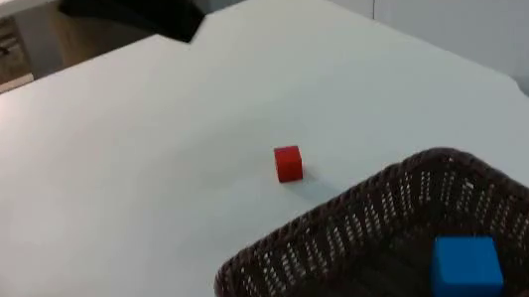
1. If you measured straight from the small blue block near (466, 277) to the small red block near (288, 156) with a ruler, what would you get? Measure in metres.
0.270 metres
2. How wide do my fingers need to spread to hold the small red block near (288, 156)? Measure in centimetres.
2.9 centimetres
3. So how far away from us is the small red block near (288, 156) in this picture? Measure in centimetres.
68.4 centimetres
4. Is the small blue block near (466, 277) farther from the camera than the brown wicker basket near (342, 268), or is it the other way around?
The brown wicker basket
